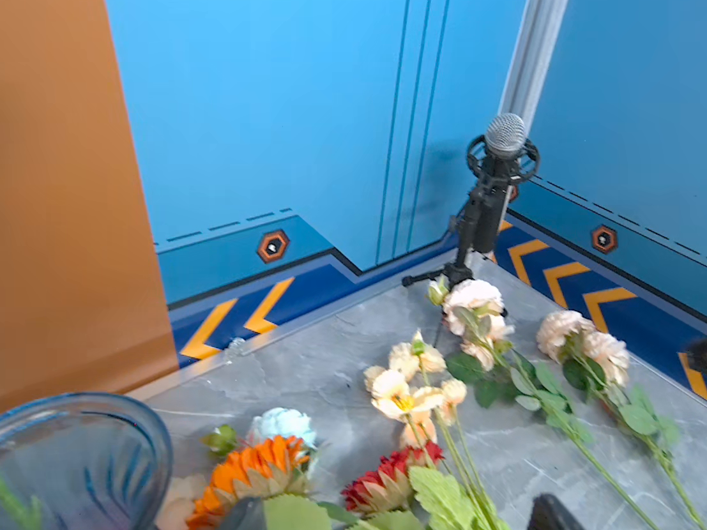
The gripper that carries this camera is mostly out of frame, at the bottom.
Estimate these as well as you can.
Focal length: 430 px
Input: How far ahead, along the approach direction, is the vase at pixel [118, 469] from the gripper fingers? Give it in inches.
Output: 3.6
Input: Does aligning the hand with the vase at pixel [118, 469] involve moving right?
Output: No.
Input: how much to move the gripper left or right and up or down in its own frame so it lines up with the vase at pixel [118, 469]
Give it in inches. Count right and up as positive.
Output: -5.7, -3.7
